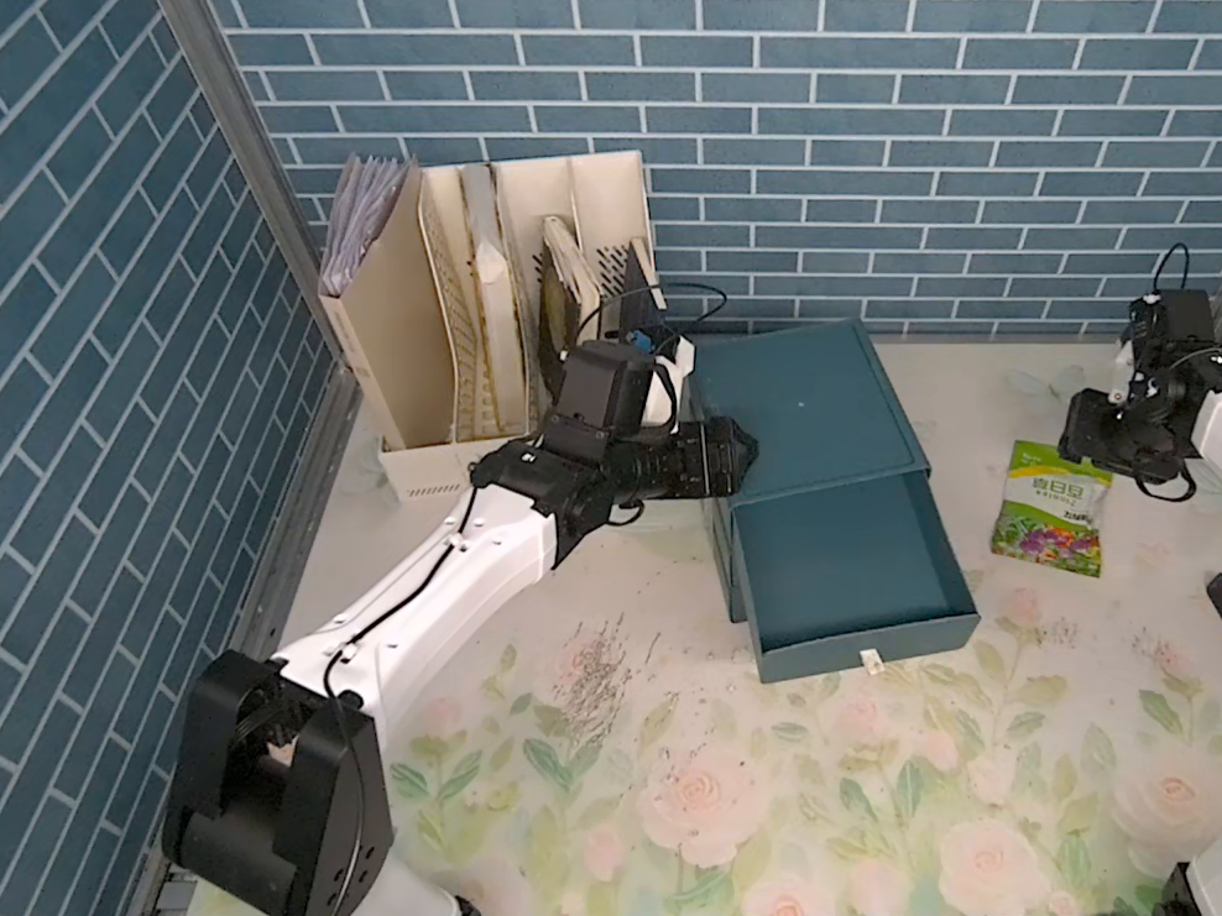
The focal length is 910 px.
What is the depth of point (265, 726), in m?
0.461
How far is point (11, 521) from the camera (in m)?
0.698
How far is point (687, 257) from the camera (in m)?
1.171
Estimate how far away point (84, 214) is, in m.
0.780
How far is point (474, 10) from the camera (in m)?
0.923
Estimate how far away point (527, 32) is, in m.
0.950
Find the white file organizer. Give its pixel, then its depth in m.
(444, 310), 1.041 m
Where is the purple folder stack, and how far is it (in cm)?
(370, 188), 95.6 cm
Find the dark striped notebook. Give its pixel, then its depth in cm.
(619, 267), 117.5 cm
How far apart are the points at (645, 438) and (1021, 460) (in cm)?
55.8
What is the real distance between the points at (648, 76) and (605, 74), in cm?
4.7
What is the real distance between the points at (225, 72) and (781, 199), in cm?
61.3
